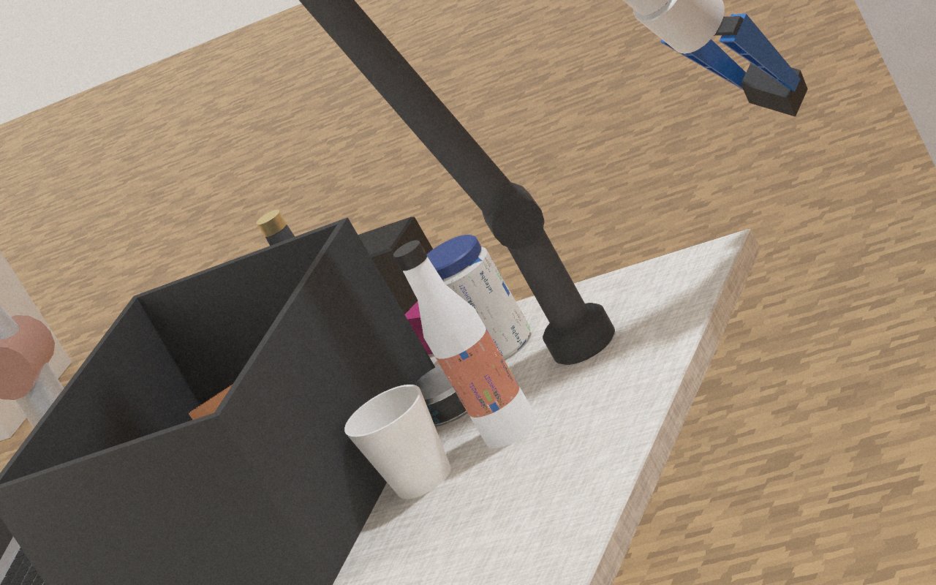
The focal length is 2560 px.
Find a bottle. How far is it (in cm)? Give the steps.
Pixel: (466, 353)
Endpoints: (403, 244), (517, 440)
Size in the image = sqrt((517 - 403)^2 + (440 - 244)^2) = 227 px
Physical size ≈ 23.8 cm
Depth = focal length * physical size / size in the image = 2560 * 23.8 / 227 = 268.4 cm
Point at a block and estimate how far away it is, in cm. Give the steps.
Pixel: (773, 91)
Endpoints: (744, 77), (804, 95)
Size in the image = sqrt((804 - 744)^2 + (95 - 77)^2) = 63 px
Physical size ≈ 6.7 cm
Depth = focal length * physical size / size in the image = 2560 * 6.7 / 63 = 272.3 cm
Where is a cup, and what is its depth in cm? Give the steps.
Pixel: (401, 441)
Endpoints: (375, 396), (424, 493)
Size in the image = sqrt((424 - 375)^2 + (493 - 396)^2) = 109 px
Physical size ≈ 11.8 cm
Depth = focal length * physical size / size in the image = 2560 * 11.8 / 109 = 277.1 cm
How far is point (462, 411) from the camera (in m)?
2.754
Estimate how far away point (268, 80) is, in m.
7.323
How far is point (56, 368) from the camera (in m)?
5.916
